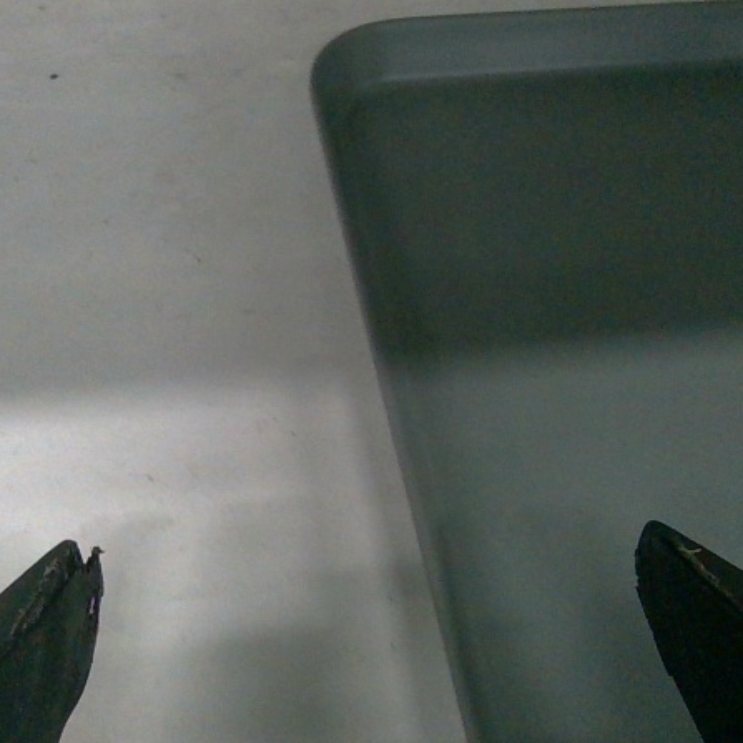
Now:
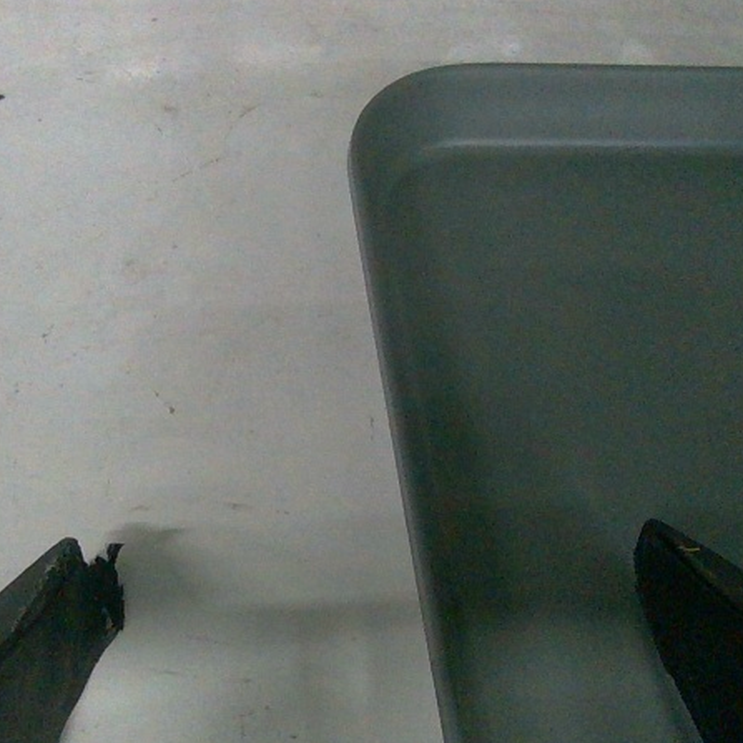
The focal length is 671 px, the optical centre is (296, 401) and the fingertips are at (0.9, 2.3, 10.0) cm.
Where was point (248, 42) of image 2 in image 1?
[234, 26]
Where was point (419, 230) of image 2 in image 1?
[371, 149]
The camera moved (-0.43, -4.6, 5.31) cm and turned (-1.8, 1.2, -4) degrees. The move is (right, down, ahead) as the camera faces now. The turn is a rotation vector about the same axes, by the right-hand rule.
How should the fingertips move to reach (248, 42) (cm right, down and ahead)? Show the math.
Same point in image 1: (234, 26)
Lens distortion: small
Without the rotation = (234, 26) rotated by (1.8, -1.2, 4) degrees = (246, -7)
Parallax in y = -7 - 42 = -49 px
Pixels from centre = -7 - 401 = -408 px
Depth = (focal length × move down - pixels from centre × move ahead) / parallax = (671 × (-4.6) - (-408) × 5.31) / (-49) = (-3086.6 - (-2166.48)) / (-49) = -920.12 / (-49) = 18.8 cm
Right of the camera = (x - centre x) × depth / focal length = (248 - 296) × 18.8 / 671 = -1.3 cm
Down from the camera = (y - centre y) × depth / focal length = (42 - 401) × 18.8 / 671 = -10.1 cm
From the fingertips = (right, down, depth) - fingertips = (-1.3, -10.1, 18.8) - (0.9, 2.3, 10.0) = (-2.2, -12.4, 8.8) cm
Between the fingers? no
